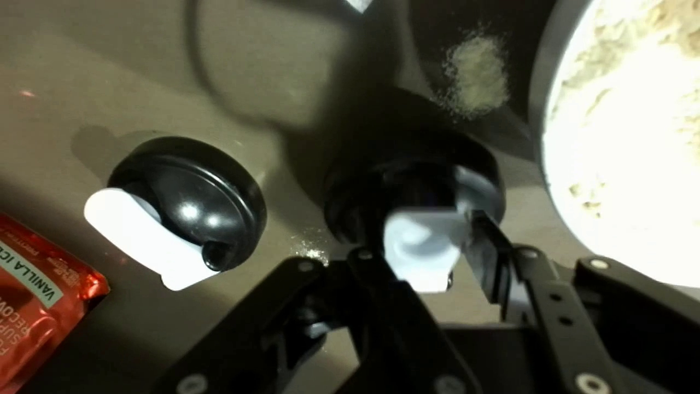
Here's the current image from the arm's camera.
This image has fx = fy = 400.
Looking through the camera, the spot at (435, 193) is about 174 mm away.
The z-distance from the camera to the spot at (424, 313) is 93 mm.
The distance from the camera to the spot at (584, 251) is 250 mm.
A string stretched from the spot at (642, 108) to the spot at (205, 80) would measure 196 mm.
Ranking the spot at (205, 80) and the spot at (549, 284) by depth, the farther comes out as the spot at (205, 80).
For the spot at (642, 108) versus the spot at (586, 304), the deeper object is the spot at (642, 108).
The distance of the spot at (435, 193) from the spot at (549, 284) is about 76 mm.
